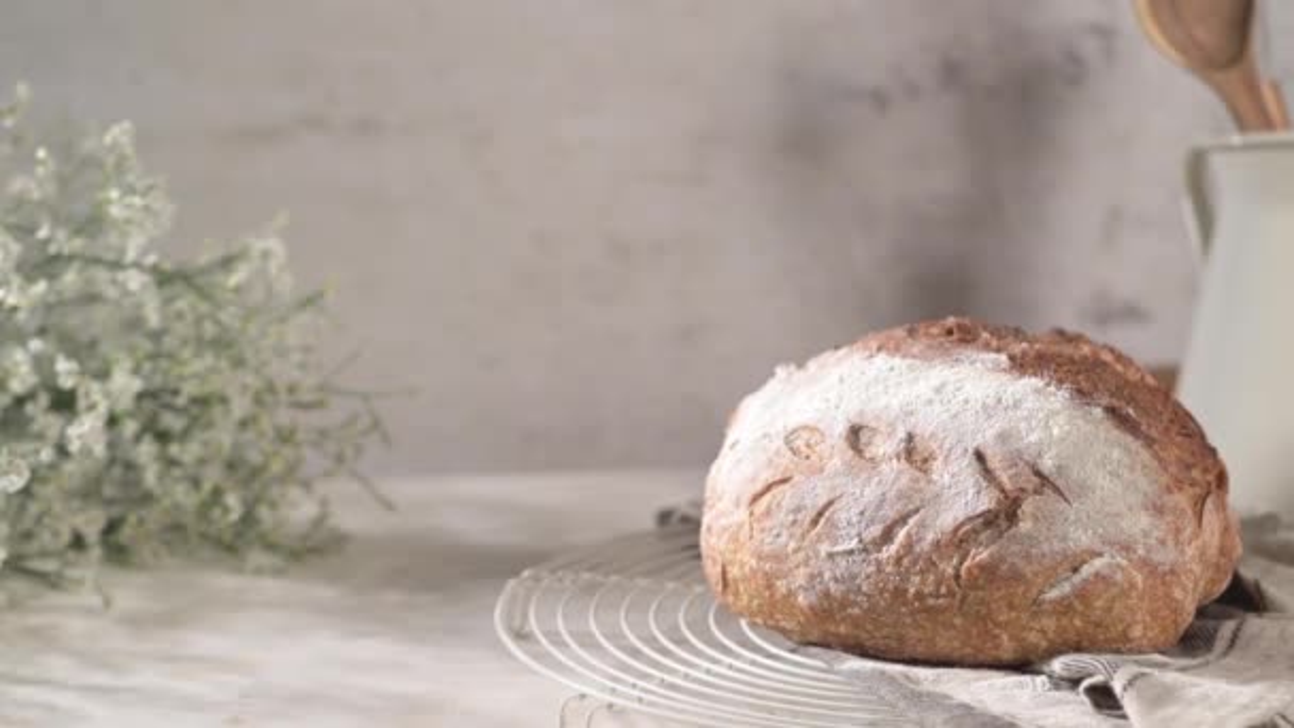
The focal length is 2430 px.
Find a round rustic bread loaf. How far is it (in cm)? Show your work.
Position in the image: (969, 499)
Edge pixels: (709, 494), (1233, 516)
Apparent span = sqrt((1233 - 709)^2 + (516 - 494)^2) = 524 px
Real span: about 21.5 cm
Depth = focal length * real span / apparent span = 2430 * 21.5 / 524 = 99.7 cm
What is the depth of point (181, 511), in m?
1.294
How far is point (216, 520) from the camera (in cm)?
128.8
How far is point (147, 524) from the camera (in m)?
1.265
